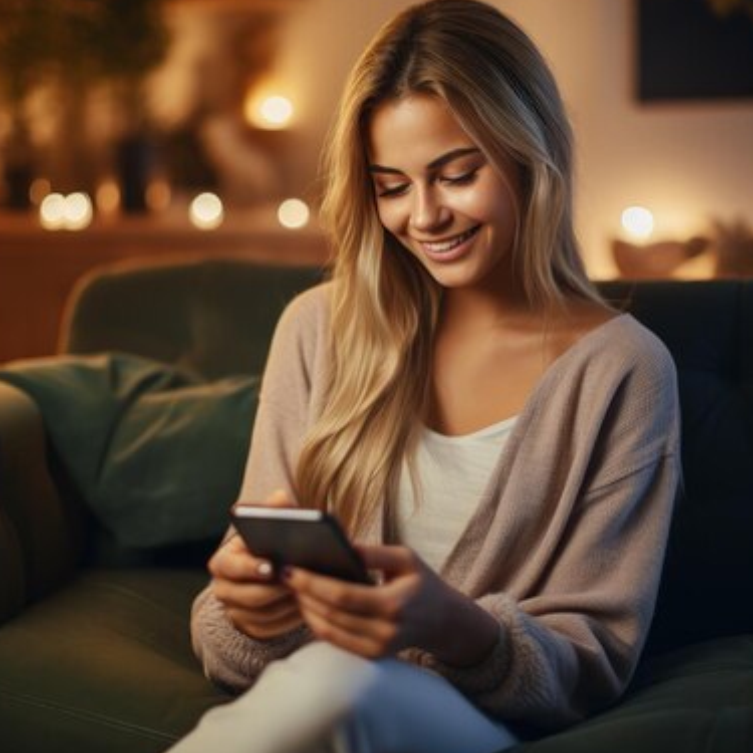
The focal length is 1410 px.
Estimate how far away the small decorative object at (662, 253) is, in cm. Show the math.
Endpoints: (609, 243), (711, 243)
Real span ≈ 25.3 cm
Apparent span = 711 − 609 = 102 px
Distance from the camera = focal length × real span ÷ apparent span = 1410 × 25.3 ÷ 102 = 349.7 cm
